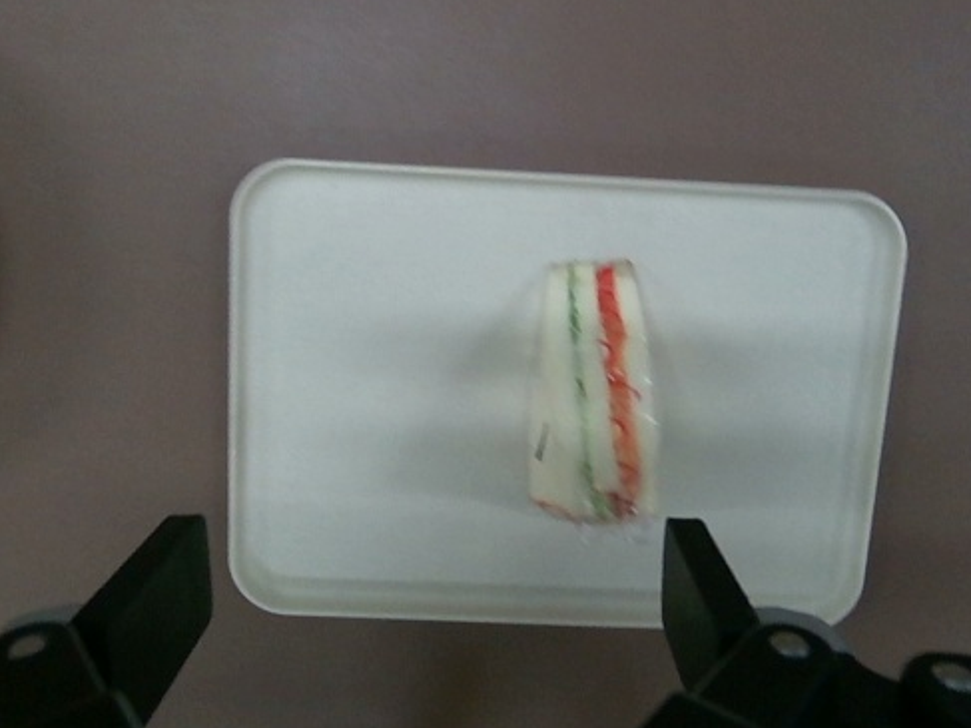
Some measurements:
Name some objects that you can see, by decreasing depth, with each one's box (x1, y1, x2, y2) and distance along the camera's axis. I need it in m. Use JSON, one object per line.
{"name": "white tray", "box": [229, 162, 905, 626], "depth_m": 0.440}
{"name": "wrapped sandwich", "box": [530, 259, 658, 523], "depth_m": 0.372}

